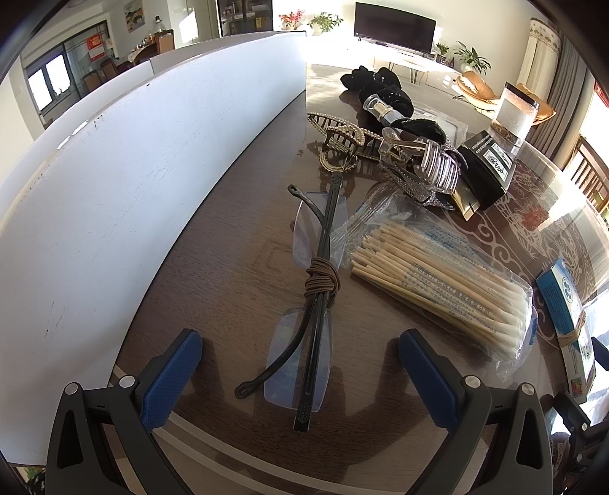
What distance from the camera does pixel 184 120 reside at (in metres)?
0.11

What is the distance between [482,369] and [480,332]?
31 millimetres

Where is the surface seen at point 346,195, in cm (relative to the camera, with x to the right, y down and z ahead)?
(3.7, -5.2, 16.8)

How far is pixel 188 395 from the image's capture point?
10.2 cm

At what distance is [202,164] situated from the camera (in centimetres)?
14.7

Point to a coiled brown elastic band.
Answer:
(322, 276)

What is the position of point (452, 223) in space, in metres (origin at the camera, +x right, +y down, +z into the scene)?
(0.124, -0.033, 0.156)

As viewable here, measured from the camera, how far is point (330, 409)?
0.327 feet

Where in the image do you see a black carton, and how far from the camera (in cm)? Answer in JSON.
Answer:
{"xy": [483, 171], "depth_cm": 14.3}

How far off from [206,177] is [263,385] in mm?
145

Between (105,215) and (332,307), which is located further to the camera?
(332,307)

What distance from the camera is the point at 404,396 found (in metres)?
0.10

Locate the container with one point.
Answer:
(511, 114)

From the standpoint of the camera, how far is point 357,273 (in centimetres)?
13.1

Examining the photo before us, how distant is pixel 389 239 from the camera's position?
5.29 inches

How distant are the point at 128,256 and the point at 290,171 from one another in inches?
5.42

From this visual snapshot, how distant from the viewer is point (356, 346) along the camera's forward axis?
0.12 m

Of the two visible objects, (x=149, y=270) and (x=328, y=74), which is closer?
(x=149, y=270)

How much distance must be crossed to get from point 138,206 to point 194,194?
0.05 meters

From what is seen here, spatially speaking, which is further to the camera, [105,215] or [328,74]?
[328,74]
